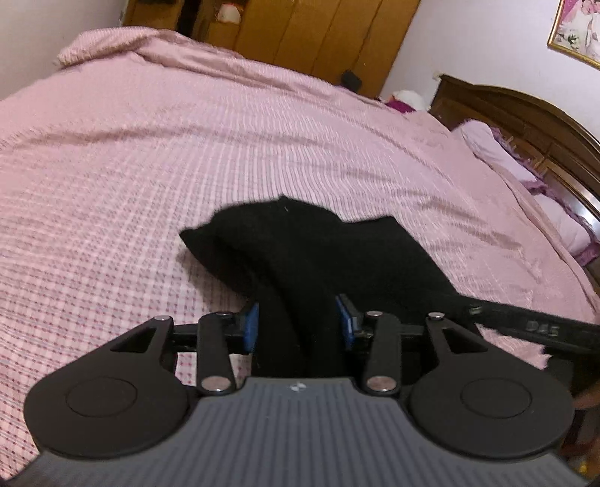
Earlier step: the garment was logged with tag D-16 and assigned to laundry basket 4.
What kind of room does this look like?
It looks like a bedroom with a large bed in it.
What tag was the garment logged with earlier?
D-16
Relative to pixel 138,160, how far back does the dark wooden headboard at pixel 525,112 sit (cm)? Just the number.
84.2
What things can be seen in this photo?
Black cloth, bed, pink bedspread, pillows, headboard, wooden cupboard, framed picture, gripper
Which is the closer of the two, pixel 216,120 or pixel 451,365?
pixel 451,365
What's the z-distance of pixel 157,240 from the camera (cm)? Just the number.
21.1
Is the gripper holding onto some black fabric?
Yes, black fabric is held between the gripper's jaws.
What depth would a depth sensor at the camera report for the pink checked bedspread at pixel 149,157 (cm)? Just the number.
30.5
